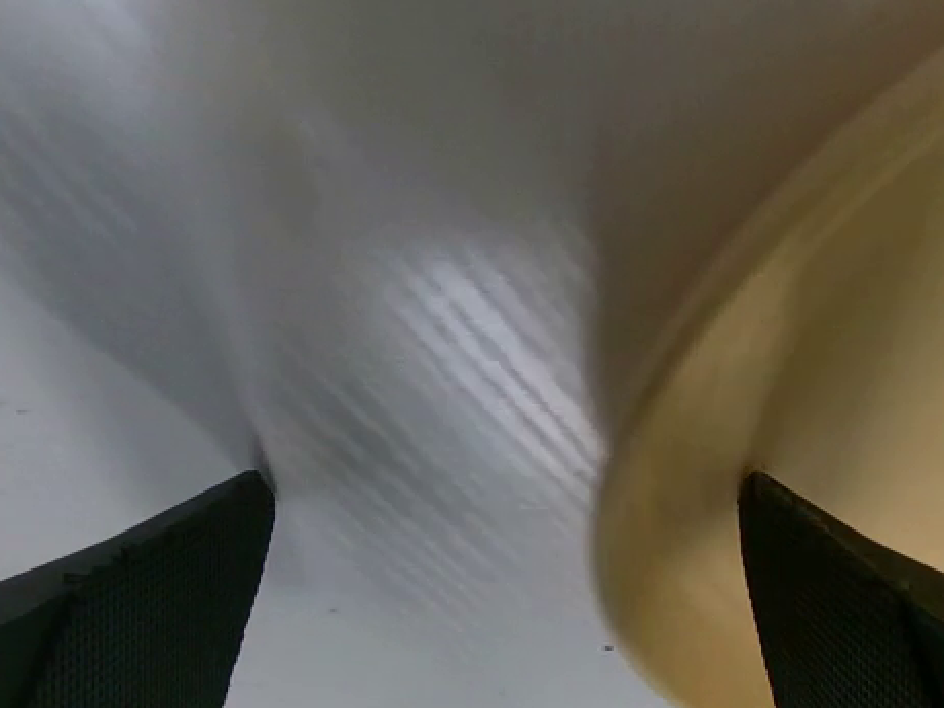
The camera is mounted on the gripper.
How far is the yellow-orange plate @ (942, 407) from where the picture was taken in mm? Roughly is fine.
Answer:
Along the camera's viewing axis, the yellow-orange plate @ (942, 407) is 129mm out.
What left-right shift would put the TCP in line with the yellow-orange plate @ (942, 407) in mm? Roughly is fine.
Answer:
The side offset from the fingertips to the yellow-orange plate @ (942, 407) works out to 72mm right.
